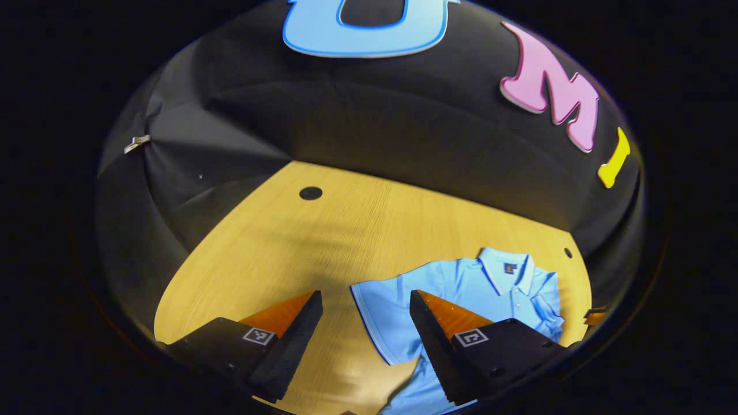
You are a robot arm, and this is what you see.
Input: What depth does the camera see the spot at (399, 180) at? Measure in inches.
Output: About 16.9 inches from the camera.
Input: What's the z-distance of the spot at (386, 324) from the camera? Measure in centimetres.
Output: About 20.3 centimetres.
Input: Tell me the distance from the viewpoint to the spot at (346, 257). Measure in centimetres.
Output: The spot at (346, 257) sits about 28.5 centimetres away.
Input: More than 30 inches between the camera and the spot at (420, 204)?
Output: No.
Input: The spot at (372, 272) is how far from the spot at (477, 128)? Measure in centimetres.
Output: That's roughly 33.4 centimetres.
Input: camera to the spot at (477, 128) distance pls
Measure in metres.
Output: Depth: 0.257 metres.
